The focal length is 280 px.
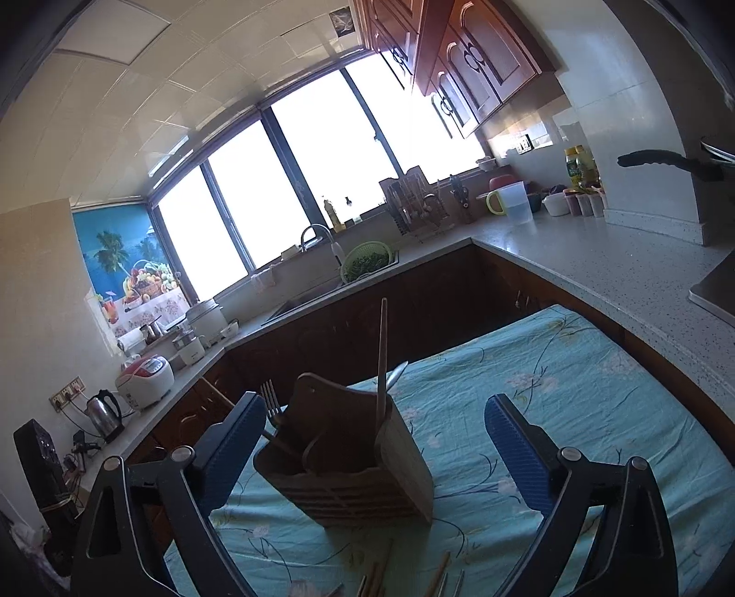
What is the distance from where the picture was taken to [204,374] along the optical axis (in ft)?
3.542

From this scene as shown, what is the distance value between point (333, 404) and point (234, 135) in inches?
79.31

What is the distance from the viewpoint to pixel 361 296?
3.740ft

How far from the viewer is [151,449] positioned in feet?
2.187

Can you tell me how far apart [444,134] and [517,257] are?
144.4 cm

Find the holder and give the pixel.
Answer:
(349, 464)

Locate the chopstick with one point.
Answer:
(382, 358)

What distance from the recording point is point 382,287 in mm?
1118

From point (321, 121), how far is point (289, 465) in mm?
1912

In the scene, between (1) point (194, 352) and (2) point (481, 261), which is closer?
(2) point (481, 261)

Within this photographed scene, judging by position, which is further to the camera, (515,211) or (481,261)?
(481,261)

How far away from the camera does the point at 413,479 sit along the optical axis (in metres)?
0.200

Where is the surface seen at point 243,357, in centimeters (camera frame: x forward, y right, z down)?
(130.2, -65.1, 21.7)

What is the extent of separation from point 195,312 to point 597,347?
176.2cm

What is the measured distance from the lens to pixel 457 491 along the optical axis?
8.78 inches

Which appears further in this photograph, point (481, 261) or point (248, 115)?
point (248, 115)

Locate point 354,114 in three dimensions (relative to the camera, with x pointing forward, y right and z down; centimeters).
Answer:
(150.0, -12.0, -129.6)

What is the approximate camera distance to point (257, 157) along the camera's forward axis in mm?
1565

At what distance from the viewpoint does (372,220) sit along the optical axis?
1561 millimetres
